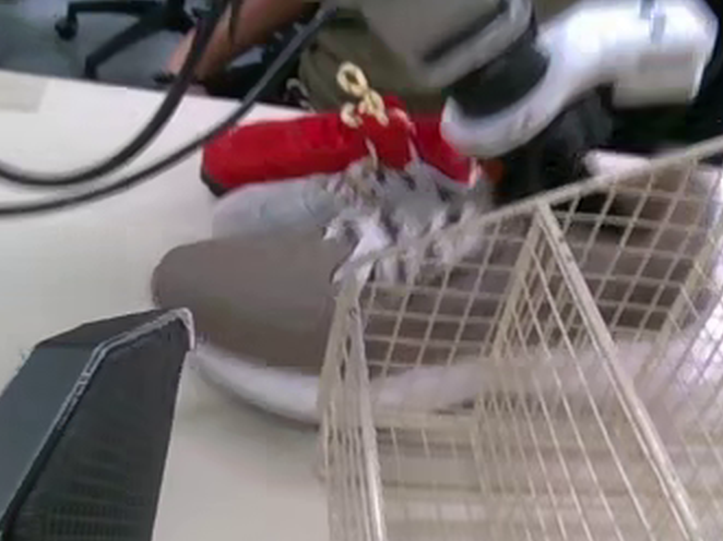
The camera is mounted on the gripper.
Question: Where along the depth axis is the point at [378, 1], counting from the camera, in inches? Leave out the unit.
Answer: 12

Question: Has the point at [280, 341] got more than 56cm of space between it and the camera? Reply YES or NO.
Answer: NO

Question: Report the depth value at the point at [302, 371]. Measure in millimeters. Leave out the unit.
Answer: 348

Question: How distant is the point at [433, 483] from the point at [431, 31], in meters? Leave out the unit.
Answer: 0.18

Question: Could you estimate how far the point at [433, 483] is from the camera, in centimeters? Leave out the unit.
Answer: 35

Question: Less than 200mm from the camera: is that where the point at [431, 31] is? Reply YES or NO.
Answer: NO

